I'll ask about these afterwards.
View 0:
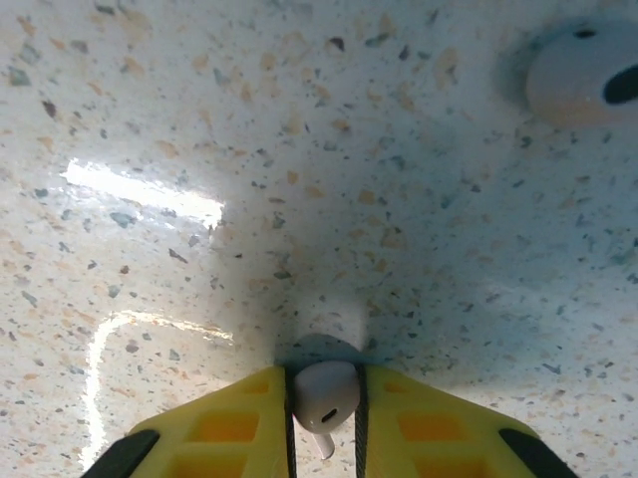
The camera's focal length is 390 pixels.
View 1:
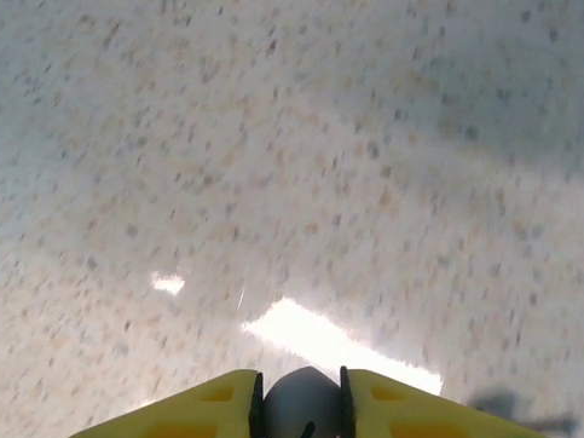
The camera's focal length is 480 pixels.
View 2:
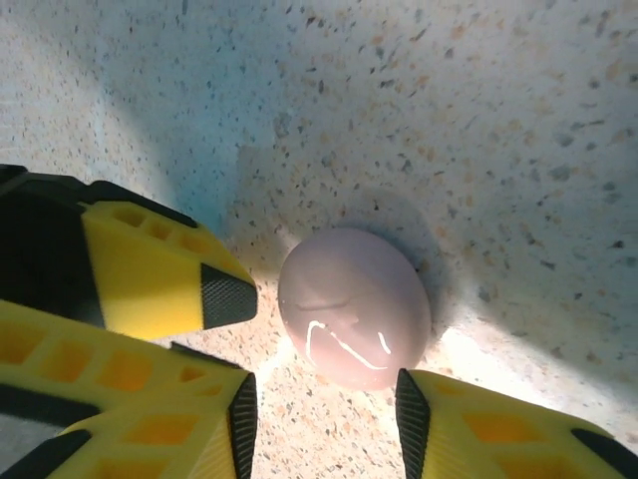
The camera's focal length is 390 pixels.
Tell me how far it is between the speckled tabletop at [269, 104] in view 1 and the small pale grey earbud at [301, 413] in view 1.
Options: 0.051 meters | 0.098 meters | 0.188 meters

0.098 meters

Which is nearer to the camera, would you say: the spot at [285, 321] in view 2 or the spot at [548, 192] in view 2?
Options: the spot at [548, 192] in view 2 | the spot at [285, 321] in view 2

the spot at [548, 192] in view 2

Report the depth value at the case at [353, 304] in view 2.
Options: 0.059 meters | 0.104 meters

0.104 meters

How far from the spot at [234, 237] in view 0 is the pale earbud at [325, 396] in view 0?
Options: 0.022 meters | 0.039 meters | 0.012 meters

0.039 meters

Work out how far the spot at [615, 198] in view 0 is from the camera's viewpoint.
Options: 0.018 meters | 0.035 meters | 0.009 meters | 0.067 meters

0.067 meters

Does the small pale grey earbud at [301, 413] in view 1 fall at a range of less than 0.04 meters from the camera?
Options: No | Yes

No

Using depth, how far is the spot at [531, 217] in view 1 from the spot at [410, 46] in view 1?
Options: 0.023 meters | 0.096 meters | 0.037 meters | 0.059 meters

0.059 meters

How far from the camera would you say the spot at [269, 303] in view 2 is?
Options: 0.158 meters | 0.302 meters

0.158 meters

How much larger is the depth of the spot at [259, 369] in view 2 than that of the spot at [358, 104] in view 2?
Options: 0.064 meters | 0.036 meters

0.064 meters

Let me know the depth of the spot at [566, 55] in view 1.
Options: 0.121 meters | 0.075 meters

0.121 meters

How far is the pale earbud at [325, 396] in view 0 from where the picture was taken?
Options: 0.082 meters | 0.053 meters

0.082 meters

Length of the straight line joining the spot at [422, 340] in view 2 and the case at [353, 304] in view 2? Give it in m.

0.021 meters.

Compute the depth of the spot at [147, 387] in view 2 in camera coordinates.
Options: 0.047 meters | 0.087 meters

0.087 meters

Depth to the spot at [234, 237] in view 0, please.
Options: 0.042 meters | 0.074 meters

0.074 meters

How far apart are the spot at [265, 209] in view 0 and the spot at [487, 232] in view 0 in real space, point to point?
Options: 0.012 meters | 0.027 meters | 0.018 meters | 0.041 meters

0.041 meters

